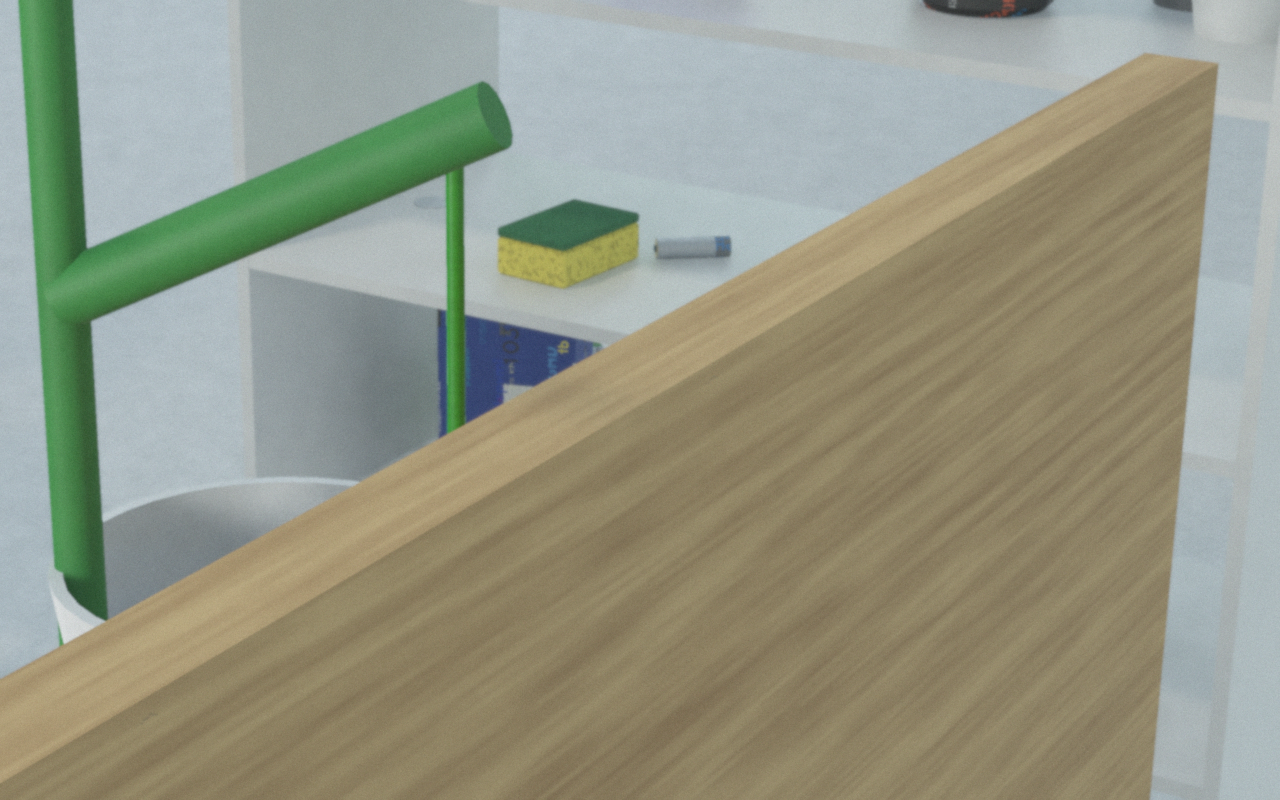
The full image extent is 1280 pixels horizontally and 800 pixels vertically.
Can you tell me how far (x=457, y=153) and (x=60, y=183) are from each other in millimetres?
82

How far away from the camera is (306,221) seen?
53.5 centimetres

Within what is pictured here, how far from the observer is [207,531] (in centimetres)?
61.9

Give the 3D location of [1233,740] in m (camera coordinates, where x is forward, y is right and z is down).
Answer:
(1.590, 0.342, 0.196)

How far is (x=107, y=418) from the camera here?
3.245 meters

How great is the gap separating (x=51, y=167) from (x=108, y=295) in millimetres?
27

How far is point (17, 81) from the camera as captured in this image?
4714 mm

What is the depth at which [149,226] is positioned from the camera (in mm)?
545

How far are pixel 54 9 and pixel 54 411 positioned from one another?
0.083 m

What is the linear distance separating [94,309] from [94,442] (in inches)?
1.23

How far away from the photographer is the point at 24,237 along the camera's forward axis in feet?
12.777

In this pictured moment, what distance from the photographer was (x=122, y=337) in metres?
3.510

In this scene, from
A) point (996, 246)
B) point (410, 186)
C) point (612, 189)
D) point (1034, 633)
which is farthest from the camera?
point (612, 189)

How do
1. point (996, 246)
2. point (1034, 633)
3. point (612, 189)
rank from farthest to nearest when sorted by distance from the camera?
1. point (612, 189)
2. point (1034, 633)
3. point (996, 246)

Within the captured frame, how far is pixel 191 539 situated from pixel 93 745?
0.260 metres

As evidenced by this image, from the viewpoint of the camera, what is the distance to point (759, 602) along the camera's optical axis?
0.531 m

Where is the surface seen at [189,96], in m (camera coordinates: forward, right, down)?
(4.640, -0.757, -0.510)

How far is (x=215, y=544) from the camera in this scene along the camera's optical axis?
621 millimetres

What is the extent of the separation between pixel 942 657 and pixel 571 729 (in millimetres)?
168

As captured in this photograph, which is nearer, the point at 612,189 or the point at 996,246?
the point at 996,246

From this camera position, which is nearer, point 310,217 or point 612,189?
point 310,217

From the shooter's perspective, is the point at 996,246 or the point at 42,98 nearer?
the point at 42,98

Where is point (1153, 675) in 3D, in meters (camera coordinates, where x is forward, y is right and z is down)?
(0.767, 0.143, 0.077)
